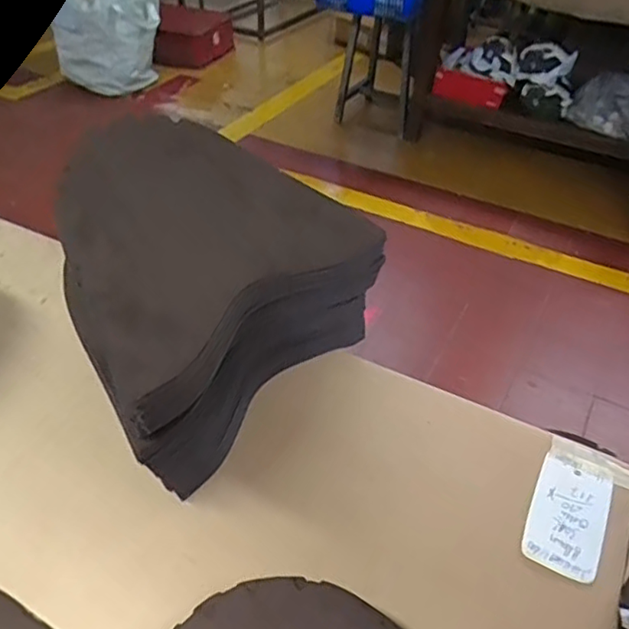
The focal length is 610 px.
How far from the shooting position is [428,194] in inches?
86.36

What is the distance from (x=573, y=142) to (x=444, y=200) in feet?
1.94

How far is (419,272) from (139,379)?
1.55 metres

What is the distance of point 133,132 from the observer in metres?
0.48

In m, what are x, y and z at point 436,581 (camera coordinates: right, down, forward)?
(0.085, 0.186, 0.429)

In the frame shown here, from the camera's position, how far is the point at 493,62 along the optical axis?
2299 mm

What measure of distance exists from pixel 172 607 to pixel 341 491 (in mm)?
147

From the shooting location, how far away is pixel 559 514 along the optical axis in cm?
44.9

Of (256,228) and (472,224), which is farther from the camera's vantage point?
(472,224)

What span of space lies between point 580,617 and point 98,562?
32.3cm

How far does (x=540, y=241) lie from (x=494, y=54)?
77.9 cm

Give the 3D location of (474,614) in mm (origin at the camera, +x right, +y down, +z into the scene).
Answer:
(105, 199, 406)

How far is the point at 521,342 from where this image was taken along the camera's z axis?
1.69 meters

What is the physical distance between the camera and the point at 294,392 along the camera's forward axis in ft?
1.74

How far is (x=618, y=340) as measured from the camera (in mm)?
1674

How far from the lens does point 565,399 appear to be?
5.064ft

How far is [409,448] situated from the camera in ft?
1.66

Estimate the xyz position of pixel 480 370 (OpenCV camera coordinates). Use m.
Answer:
(0.450, 0.152, 1.662)

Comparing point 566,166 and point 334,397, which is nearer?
point 334,397

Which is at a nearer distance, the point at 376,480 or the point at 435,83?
the point at 376,480

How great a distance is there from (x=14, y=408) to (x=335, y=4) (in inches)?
79.94

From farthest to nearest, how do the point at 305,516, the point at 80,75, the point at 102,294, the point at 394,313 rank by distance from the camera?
1. the point at 80,75
2. the point at 394,313
3. the point at 305,516
4. the point at 102,294

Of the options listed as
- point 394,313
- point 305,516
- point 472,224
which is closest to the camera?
point 305,516
